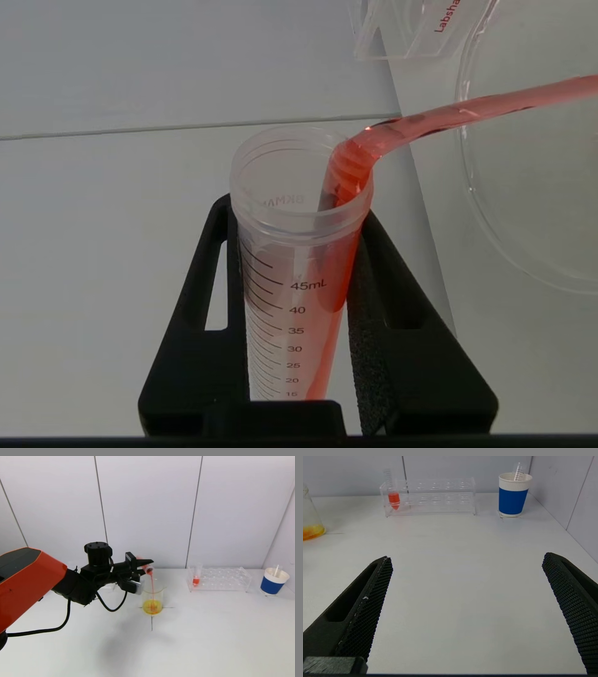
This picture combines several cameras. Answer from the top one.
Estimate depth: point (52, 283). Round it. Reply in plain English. I'd estimate 35 cm.
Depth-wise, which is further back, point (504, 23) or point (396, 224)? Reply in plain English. It's point (396, 224).
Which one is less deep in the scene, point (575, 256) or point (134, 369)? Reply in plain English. The nearer one is point (575, 256).
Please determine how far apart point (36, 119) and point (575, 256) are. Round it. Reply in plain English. Best guess: 48 cm.
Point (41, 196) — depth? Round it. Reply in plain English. Its depth is about 38 cm.
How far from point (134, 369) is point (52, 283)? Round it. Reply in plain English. My estimate is 11 cm.
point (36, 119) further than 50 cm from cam No
